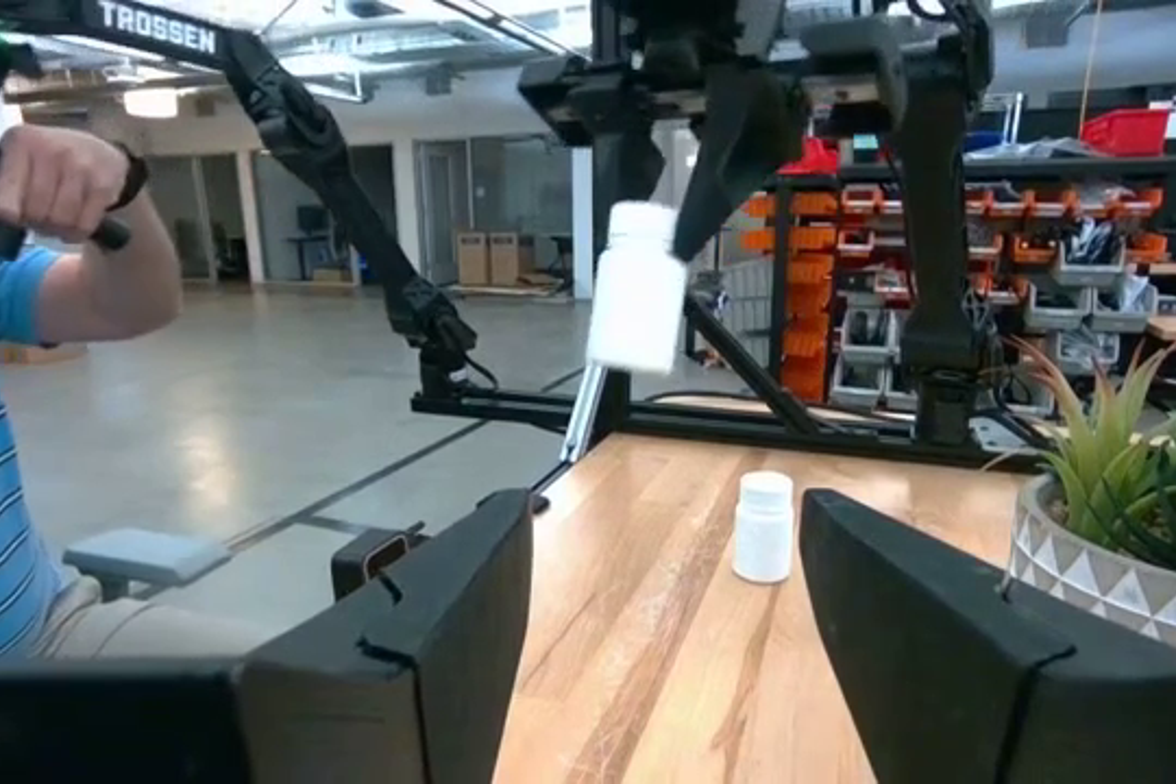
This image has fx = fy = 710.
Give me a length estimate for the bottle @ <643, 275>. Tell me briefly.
It's 7.2 cm long.
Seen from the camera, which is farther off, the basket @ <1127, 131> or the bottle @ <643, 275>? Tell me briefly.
The basket, by depth.
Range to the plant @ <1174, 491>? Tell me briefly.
It's 26.3 cm away.
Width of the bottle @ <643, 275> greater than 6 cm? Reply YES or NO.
NO
